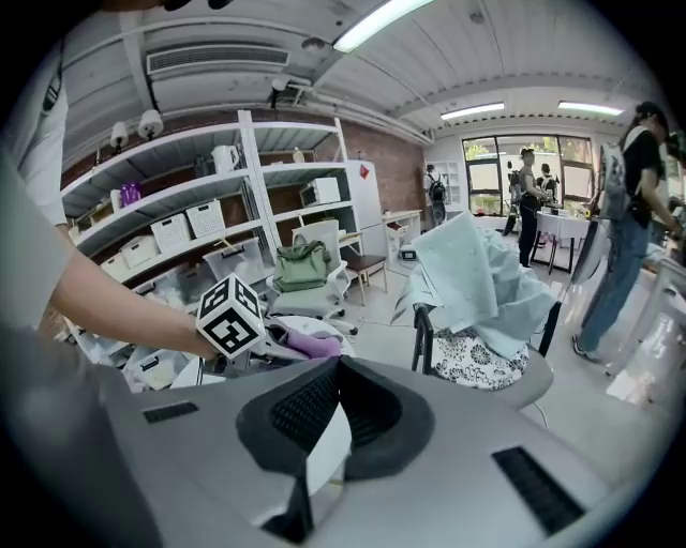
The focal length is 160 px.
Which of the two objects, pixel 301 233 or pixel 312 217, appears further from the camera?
pixel 312 217

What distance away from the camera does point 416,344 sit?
1.795 ft

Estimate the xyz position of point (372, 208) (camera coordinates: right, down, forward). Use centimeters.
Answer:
(39.0, -91.2, 202.6)

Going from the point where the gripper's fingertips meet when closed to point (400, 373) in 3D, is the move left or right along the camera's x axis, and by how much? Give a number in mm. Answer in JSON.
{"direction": "right", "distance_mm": 40}

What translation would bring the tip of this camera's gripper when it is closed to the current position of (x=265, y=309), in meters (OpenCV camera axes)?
(-0.116, -0.001, 0.133)

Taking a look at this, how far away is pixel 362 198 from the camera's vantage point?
6.114 feet

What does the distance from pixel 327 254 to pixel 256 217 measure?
1044 millimetres

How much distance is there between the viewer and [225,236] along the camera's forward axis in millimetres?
1024

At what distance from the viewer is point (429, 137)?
3242 millimetres

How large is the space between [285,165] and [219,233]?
0.791m

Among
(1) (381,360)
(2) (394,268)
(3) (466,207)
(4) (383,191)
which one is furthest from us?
(3) (466,207)

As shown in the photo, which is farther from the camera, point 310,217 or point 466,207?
point 466,207

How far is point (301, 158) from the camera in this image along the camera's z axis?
1.316 metres

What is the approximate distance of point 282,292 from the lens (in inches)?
48.48

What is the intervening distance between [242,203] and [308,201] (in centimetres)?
73.6

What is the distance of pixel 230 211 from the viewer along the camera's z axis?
1479mm

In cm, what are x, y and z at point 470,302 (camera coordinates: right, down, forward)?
(44.4, 8.9, 47.8)

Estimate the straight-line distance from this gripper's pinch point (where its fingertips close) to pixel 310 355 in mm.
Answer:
201

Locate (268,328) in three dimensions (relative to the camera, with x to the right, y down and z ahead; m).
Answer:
(-0.128, 0.088, 0.257)

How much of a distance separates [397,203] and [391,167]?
2.641 feet

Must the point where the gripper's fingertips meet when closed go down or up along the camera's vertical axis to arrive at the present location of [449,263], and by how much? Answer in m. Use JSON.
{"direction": "up", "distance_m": 0.100}

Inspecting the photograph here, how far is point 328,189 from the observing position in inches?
60.55

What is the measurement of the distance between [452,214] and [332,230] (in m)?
4.119

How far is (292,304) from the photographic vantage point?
42.19 inches

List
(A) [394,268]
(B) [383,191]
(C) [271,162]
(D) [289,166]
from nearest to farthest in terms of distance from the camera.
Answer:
(D) [289,166]
(C) [271,162]
(A) [394,268]
(B) [383,191]

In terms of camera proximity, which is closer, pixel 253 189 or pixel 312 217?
pixel 253 189

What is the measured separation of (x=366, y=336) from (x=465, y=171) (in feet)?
16.132
